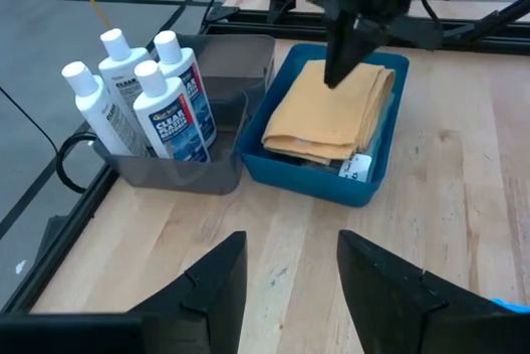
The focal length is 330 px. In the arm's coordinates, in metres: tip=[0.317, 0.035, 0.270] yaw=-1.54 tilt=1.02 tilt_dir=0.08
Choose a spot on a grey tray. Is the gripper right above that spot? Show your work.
Grey tray: pixel (187, 173)
Where the gripper would land: below the image
Gap right in the image: about -0.123 m
Gap up in the image: about 0.222 m
Image right, in the arm's axes = (cos(yaw), sin(yaw)) = (cos(-1.54), sin(-1.54)) = (0.031, -1.000)
Image up, in the arm's axes = (-sin(yaw), cos(yaw)) = (1.000, 0.031)
Move = gap right * image right + gap up * image up = -0.123 * (0.031, -1.000) + 0.222 * (1.000, 0.031) = (0.218, 0.130) m
Target = tip + move = (0.317, 0.035) + (0.218, 0.130) = (0.535, 0.165) m
Distance to move = sqrt(0.218^2 + 0.130^2) = 0.254 m
Lined up (within 0.02 m)? 0.254 >= 0.02, so no
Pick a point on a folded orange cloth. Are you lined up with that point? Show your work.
Folded orange cloth: pixel (331, 111)
Where the gripper would land: below the image
Gap right in the image: about 0.071 m
Gap up in the image: about 0.298 m
Image right, in the arm's axes = (cos(yaw), sin(yaw)) = (cos(-1.54), sin(-1.54)) = (0.031, -1.000)
Image up, in the arm's axes = (-sin(yaw), cos(yaw)) = (1.000, 0.031)
Move = gap right * image right + gap up * image up = 0.071 * (0.031, -1.000) + 0.298 * (1.000, 0.031) = (0.300, -0.062) m
Target = tip + move = (0.317, 0.035) + (0.300, -0.062) = (0.617, -0.027) m
Distance to move = sqrt(0.300^2 + (-0.062)^2) = 0.306 m
Lined up (within 0.02 m)? 0.306 >= 0.02, so no
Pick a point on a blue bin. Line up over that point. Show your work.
Blue bin: pixel (307, 180)
Where the gripper would land: below the image
Gap right in the image: about 0.031 m
Gap up in the image: about 0.202 m
Image right, in the arm's axes = (cos(yaw), sin(yaw)) = (cos(-1.54), sin(-1.54)) = (0.031, -1.000)
Image up, in the arm's axes = (-sin(yaw), cos(yaw)) = (1.000, 0.031)
Move = gap right * image right + gap up * image up = 0.031 * (0.031, -1.000) + 0.202 * (1.000, 0.031) = (0.203, -0.025) m
Target = tip + move = (0.317, 0.035) + (0.203, -0.025) = (0.520, 0.010) m
Distance to move = sqrt(0.203^2 + (-0.025)^2) = 0.205 m
Already lined up (within 0.02 m)? 0.205 >= 0.02, so no
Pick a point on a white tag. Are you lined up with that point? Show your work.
White tag: pixel (357, 165)
Where the gripper would land: below the image
Gap right in the image: about 0.096 m
Gap up in the image: about 0.223 m
Image right, in the arm's axes = (cos(yaw), sin(yaw)) = (cos(-1.54), sin(-1.54)) = (0.031, -1.000)
Image up, in the arm's axes = (-sin(yaw), cos(yaw)) = (1.000, 0.031)
Move = gap right * image right + gap up * image up = 0.096 * (0.031, -1.000) + 0.223 * (1.000, 0.031) = (0.226, -0.089) m
Target = tip + move = (0.317, 0.035) + (0.226, -0.089) = (0.543, -0.054) m
Distance to move = sqrt(0.226^2 + (-0.089)^2) = 0.243 m
Lined up (within 0.02 m)? 0.243 >= 0.02, so no
